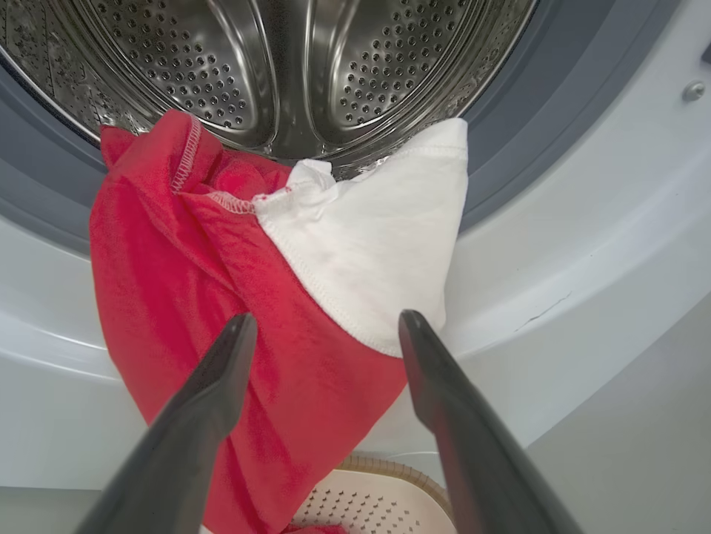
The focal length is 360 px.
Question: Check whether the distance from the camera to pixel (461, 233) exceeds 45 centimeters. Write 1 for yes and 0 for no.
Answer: 0

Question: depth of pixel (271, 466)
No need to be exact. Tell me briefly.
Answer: About 23 centimeters from the camera.

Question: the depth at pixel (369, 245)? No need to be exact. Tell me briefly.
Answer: 17 centimeters or so.

